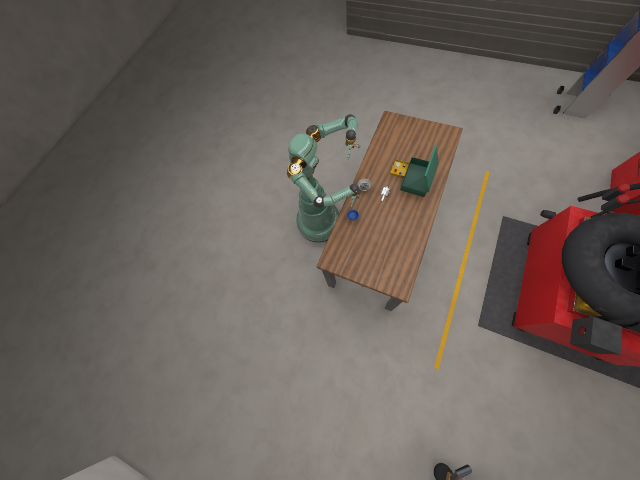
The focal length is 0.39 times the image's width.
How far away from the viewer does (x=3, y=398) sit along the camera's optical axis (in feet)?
8.98

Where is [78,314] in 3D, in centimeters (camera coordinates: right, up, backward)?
(-265.9, -82.0, -297.5)

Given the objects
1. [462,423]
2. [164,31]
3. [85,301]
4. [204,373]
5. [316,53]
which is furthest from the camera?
[164,31]

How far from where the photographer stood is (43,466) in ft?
8.13

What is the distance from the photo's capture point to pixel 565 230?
2.18 m

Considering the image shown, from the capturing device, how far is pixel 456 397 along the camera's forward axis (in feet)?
7.62

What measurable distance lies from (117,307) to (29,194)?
2.32 metres

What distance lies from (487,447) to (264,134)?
13.090 feet

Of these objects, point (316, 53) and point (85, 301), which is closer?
point (85, 301)

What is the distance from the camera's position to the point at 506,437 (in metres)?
2.19

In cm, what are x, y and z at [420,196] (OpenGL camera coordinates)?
(79.5, 34.4, -213.6)

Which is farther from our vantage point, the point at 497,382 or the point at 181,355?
the point at 181,355

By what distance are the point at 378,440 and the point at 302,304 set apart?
1.32 meters

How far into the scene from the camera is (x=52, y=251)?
10.853 feet

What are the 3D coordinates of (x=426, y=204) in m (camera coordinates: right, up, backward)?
(0.830, 0.277, -2.106)

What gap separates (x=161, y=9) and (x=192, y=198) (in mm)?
3932

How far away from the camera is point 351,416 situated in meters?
2.36

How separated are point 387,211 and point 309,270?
44.38 inches

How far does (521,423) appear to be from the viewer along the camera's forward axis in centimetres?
221.2

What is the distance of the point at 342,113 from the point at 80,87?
154.99 inches

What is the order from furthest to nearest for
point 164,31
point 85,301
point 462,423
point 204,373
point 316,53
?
point 164,31, point 316,53, point 85,301, point 204,373, point 462,423

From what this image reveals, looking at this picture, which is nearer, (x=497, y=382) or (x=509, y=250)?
(x=497, y=382)

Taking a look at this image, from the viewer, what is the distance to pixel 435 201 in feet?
6.91
